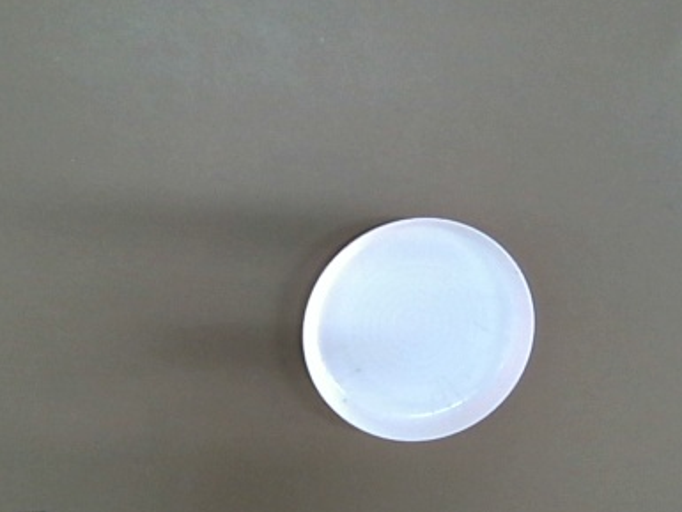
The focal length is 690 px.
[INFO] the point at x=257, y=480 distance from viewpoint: 574 mm
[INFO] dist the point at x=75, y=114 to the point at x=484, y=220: 323 mm
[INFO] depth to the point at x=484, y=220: 552 mm
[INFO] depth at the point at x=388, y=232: 534 mm
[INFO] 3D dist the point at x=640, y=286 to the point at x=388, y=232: 218 mm
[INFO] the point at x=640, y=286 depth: 576 mm
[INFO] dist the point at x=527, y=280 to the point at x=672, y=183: 137 mm
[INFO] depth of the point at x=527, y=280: 565 mm
